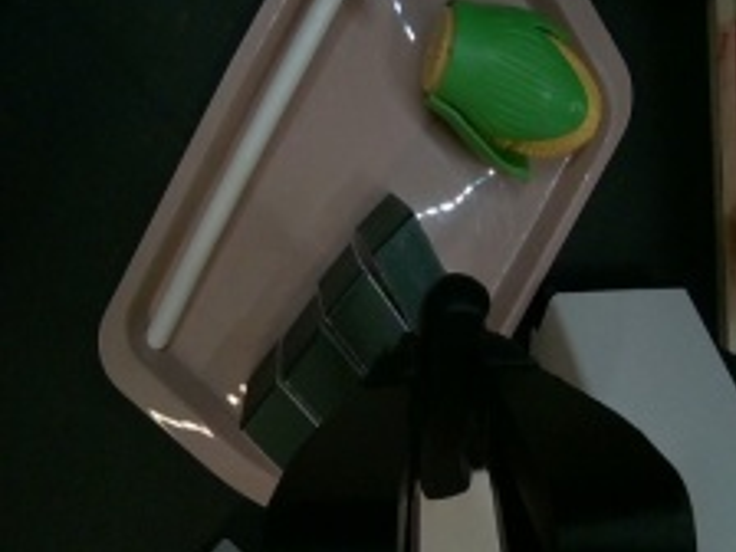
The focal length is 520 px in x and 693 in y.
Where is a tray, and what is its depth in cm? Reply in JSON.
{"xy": [356, 126], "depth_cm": 24.3}
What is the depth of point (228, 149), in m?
0.226
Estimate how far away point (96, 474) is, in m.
0.248
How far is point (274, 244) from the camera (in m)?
0.244
